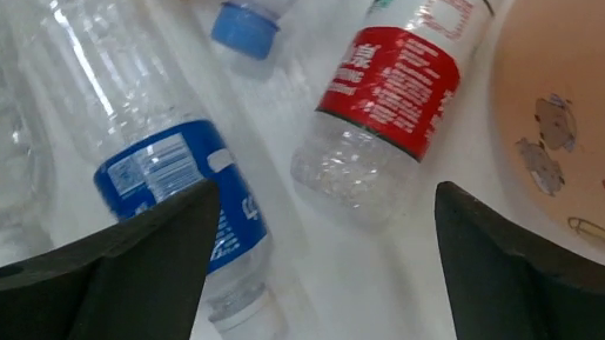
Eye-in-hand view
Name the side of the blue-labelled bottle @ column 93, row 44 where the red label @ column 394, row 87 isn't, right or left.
left
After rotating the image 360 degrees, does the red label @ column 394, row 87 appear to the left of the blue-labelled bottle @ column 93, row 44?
no
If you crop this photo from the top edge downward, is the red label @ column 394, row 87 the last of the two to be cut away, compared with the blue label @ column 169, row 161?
no
